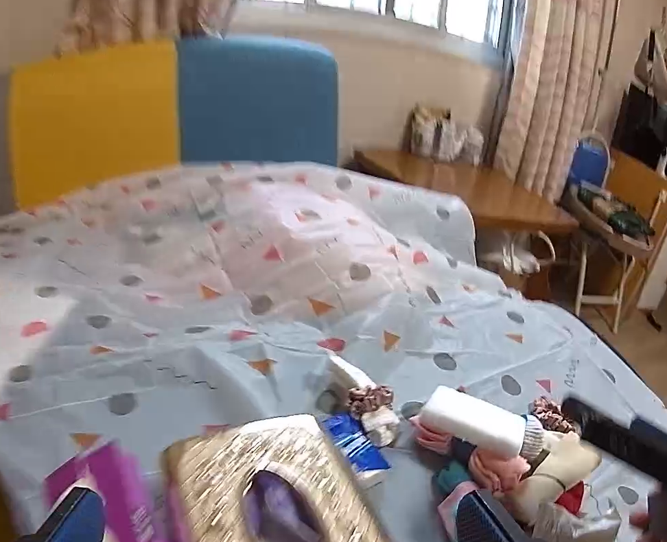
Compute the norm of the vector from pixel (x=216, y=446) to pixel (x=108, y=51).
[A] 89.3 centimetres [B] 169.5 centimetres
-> A
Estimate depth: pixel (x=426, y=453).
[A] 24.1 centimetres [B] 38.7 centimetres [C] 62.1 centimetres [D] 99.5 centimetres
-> B
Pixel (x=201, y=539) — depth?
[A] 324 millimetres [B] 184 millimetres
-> B
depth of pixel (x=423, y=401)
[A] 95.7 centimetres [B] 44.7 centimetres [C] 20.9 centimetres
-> B
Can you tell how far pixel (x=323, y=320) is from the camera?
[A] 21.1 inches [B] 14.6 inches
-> A
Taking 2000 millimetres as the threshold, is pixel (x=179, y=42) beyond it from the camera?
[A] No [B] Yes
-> A
